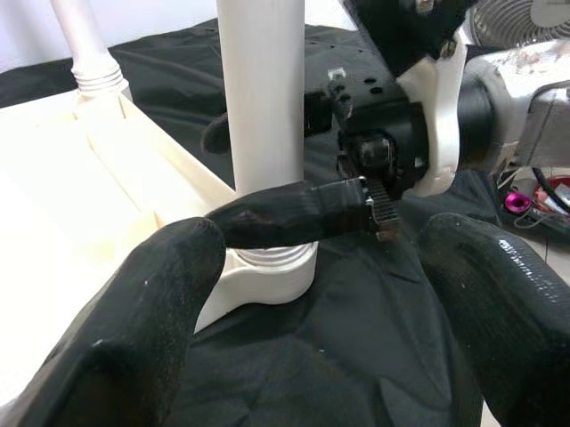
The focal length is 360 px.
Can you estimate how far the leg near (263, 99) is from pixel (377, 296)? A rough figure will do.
about 12 centimeters
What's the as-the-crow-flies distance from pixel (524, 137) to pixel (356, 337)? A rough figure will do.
about 12 centimeters
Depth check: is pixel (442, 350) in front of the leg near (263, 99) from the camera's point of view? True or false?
false
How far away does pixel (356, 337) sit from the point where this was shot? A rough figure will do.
about 19 centimeters
